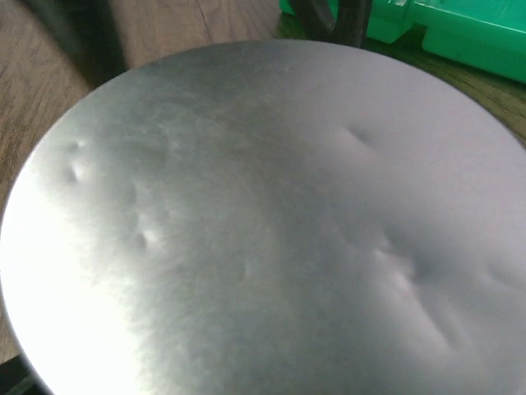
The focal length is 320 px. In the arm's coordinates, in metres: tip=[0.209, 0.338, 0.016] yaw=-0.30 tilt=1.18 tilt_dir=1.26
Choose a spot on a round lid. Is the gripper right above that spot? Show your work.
Round lid: at (283, 217)
Going straight down, the gripper lands at: (266, 313)
Error right in the picture ≈ 0.001 m
Error up in the picture ≈ -0.007 m (measured parallel to the ground, though from here the point appears above the landing spot)
Picture right, in the arm's axes = (cos(yaw), sin(yaw)) = (cos(-0.30), sin(-0.30)) = (0.955, -0.296)
Picture up, in the arm's axes = (-sin(yaw), cos(yaw)) = (0.296, 0.955)
Move = error right × picture right + error up × picture up = 0.001 × (0.955, -0.296) + (-0.007) × (0.296, 0.955) = (-0.001, -0.007) m
New position = tip + move = (0.209, 0.338) + (-0.001, -0.007) = (0.208, 0.331) m
Length of the move = √((-0.001)² + (-0.007)²) = 0.007 m
Lined up (within 0.02 m)? 0.007 < 0.02, so yes
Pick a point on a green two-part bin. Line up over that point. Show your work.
Green two-part bin: at (477, 33)
Going straight down, the gripper lands at: (266, 313)
Error right in the picture ≈ 0.112 m
Error up in the picture ≈ 0.142 m
Picture right, in the arm's axes = (cos(yaw), sin(yaw)) = (cos(-0.30), sin(-0.30)) = (0.955, -0.296)
Picture up, in the arm's axes = (-sin(yaw), cos(yaw)) = (0.296, 0.955)
Move = error right × picture right + error up × picture up = 0.112 × (0.955, -0.296) + 0.142 × (0.296, 0.955) = (0.149, 0.102) m
New position = tip + move = (0.209, 0.338) + (0.149, 0.102) = (0.358, 0.440) m
Length of the move = √(0.149² + 0.102²) = 0.181 m
Lined up already (within 0.02 m)? 0.181 ≥ 0.02, so no
